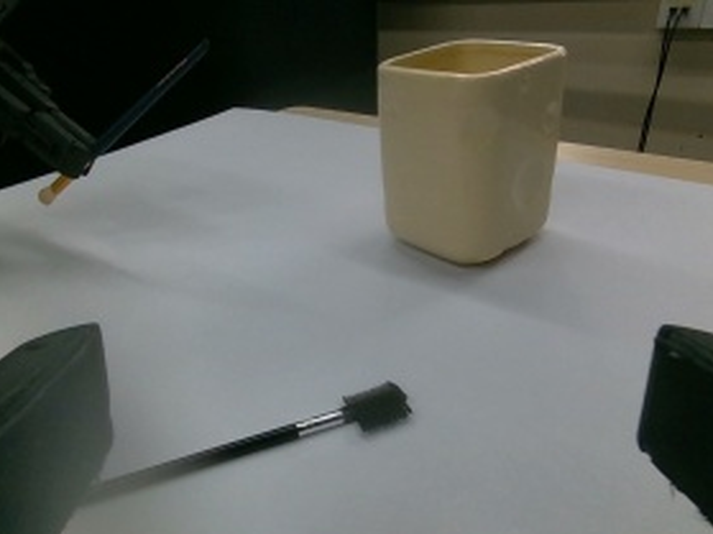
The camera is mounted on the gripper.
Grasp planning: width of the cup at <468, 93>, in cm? A grasp on the cup at <468, 93> requires a jaw opening of about 9.8 cm.
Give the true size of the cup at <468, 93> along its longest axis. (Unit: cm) The actual length of the cup at <468, 93> is close to 13.8 cm.
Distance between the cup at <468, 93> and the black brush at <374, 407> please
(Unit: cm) The cup at <468, 93> and the black brush at <374, 407> sit about 15.7 cm from each other.
